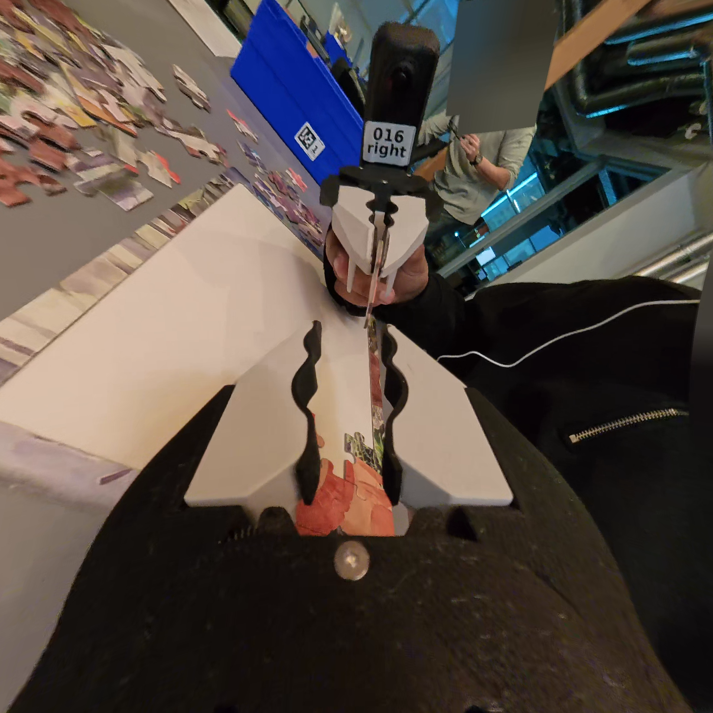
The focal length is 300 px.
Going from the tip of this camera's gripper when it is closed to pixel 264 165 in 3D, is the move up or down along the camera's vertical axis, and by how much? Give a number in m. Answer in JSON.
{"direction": "up", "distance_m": 0.211}

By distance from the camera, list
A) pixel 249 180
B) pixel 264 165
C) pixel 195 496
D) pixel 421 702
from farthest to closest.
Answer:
pixel 264 165 > pixel 249 180 > pixel 195 496 > pixel 421 702

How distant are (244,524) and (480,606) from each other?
0.146 feet

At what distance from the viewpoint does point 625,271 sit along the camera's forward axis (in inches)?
105.71

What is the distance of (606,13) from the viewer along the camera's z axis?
192.4 cm

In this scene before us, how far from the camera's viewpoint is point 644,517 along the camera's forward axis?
0.209m

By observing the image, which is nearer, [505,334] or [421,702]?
[421,702]

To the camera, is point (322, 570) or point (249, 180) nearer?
point (322, 570)

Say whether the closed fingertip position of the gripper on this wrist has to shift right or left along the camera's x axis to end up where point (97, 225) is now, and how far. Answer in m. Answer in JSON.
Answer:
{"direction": "left", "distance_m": 0.127}

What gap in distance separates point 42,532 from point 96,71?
27.3cm

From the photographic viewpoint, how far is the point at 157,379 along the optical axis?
13.1cm

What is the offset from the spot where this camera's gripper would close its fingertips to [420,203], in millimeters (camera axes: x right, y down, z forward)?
(44, -91, 54)

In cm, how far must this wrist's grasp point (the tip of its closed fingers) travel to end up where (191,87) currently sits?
34.5

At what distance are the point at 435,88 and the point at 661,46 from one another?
11.424ft

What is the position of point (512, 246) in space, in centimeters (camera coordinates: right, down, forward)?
(205.6, -145.8, 394.7)

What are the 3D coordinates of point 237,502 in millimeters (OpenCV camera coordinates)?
(-25, 31, 63)

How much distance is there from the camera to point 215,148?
27.9 cm

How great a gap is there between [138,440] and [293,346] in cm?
6.9

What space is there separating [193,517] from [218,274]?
0.171 m

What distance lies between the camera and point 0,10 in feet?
0.536

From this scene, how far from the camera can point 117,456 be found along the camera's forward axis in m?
0.107

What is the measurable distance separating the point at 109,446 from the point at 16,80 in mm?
194

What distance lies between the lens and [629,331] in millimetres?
287

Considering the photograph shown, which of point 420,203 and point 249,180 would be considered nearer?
point 420,203

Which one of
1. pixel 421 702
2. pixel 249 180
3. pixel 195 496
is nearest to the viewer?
pixel 421 702

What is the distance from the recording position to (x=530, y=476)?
0.068 metres

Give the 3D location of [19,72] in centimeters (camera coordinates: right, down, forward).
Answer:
(-16.9, -14.3, 15.0)
